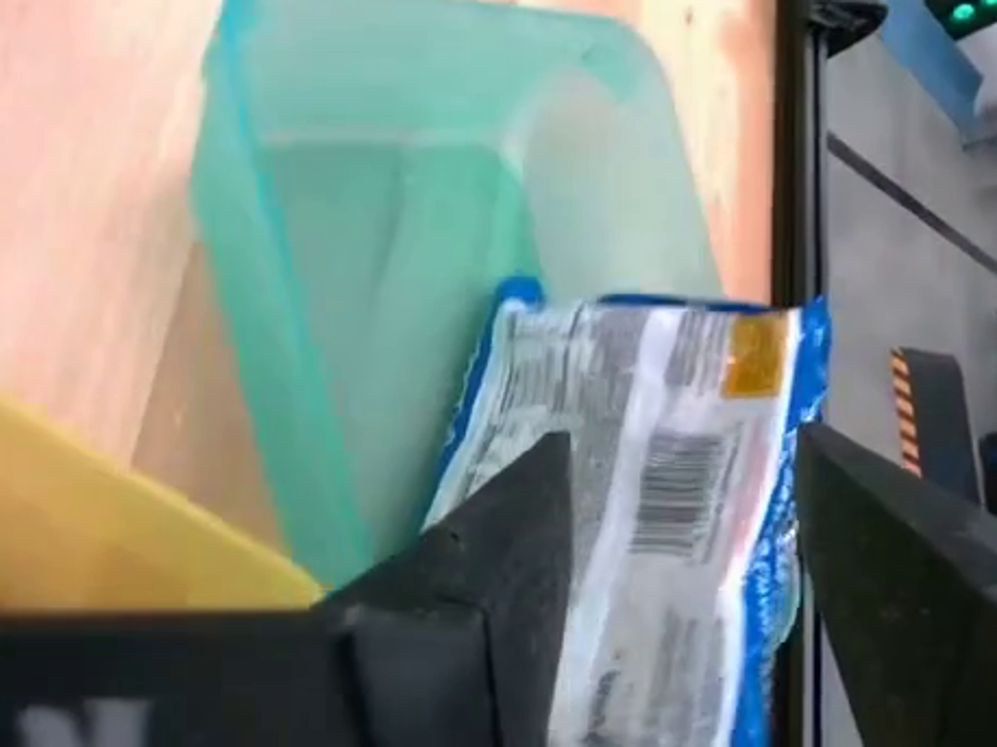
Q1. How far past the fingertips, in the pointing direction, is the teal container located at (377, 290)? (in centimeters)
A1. Along the gripper's pointing direction, the teal container located at (377, 290) lies ahead of the fingertips by 10.7 cm.

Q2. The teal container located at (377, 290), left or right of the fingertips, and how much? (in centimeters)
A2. To line the gripper up with the teal container located at (377, 290), it needs to move 7.8 cm left.

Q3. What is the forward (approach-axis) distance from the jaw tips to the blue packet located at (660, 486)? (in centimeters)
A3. To be level with the blue packet located at (660, 486), the gripper must still advance 5.1 cm.

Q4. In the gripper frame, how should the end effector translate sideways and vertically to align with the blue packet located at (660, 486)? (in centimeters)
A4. The alignment correction needed for the blue packet located at (660, 486) in the gripper's frame is 0.2 cm right and 3.2 cm down.

